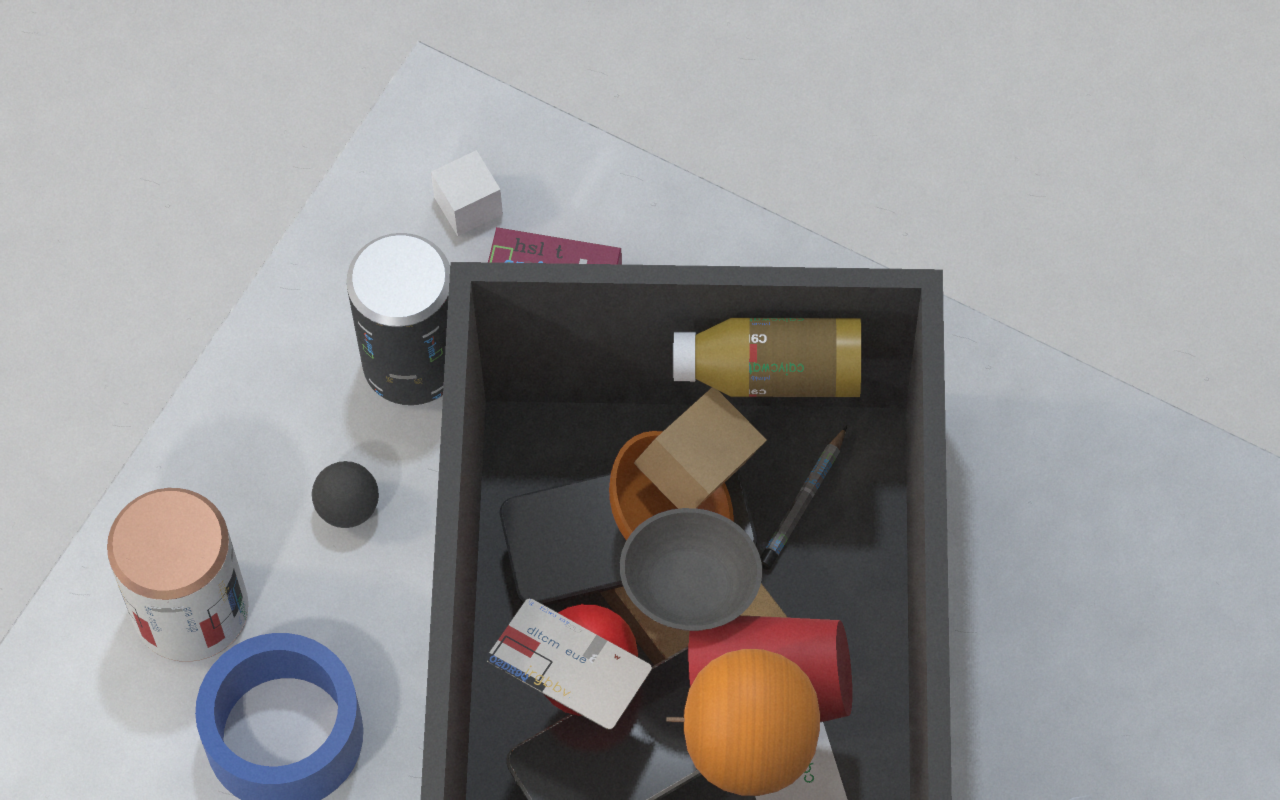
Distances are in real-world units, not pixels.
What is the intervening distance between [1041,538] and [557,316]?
0.345m

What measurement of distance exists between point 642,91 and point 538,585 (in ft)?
4.014

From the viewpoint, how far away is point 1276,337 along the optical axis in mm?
3123

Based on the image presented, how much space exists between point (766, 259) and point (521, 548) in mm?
283

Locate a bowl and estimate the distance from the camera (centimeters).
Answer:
(690, 569), 202.5 centimeters

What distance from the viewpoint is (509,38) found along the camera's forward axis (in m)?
3.277

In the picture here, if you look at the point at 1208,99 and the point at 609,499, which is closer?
the point at 609,499

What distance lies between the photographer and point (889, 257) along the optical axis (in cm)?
316.6

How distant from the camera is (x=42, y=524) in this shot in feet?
10.028

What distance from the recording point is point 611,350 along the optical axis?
2.133 meters

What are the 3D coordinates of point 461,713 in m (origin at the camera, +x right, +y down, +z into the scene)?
(-0.108, 0.189, 2.035)

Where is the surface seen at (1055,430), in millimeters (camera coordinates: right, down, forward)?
(270, 20, 2192)

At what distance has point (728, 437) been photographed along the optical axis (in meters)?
2.068

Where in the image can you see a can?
(401,316)

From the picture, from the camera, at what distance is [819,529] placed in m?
2.161

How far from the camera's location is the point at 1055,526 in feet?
7.095

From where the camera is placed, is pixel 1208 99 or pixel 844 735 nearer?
pixel 844 735

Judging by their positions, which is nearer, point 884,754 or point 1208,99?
point 884,754
